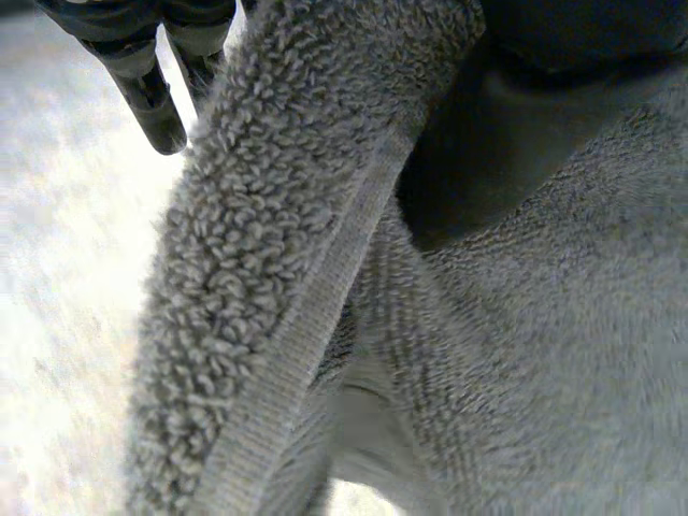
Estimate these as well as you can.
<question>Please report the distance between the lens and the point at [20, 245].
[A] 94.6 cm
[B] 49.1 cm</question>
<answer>[A]</answer>
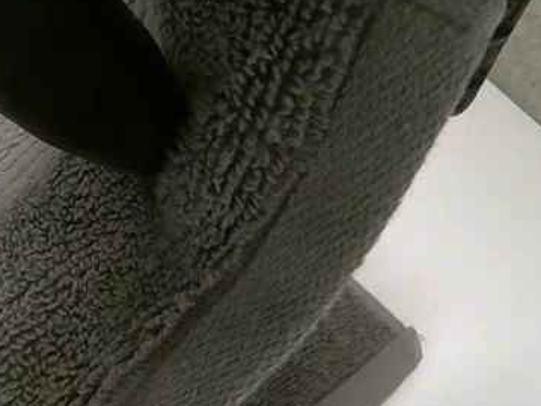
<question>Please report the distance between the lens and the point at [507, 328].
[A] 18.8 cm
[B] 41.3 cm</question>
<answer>[B]</answer>
